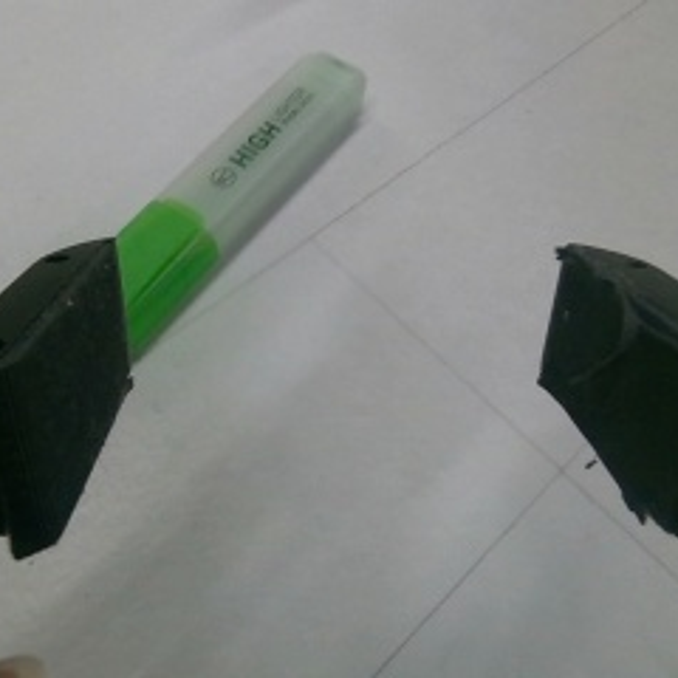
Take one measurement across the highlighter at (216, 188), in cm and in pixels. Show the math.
True span ≈ 2.6 cm
Endpoints: (190, 164), (258, 227)
Apparent span = √((258 - 190)² + (227 - 164)²) = 93 px
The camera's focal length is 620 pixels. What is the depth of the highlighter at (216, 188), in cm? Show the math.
Depth = focal length × true span / apparent span = 620 × 2.6 / 93 = 17.3 cm
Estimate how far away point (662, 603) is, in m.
0.135
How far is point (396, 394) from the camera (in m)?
0.157
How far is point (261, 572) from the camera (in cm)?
13.5
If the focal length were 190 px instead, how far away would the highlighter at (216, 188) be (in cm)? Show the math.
Depth = focal length × true span / apparent span = 190 × 2.6 / 93 = 5.3 cm
